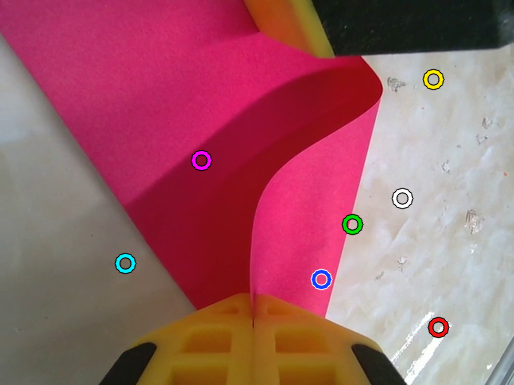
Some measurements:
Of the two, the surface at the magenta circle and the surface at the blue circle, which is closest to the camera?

the surface at the magenta circle

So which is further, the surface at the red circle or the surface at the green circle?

the surface at the red circle

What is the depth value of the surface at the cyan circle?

8.8 cm

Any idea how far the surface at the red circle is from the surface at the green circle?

8.9 cm

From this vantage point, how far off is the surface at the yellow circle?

15.1 cm

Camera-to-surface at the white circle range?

14.5 cm

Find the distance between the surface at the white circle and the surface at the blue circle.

5.9 cm

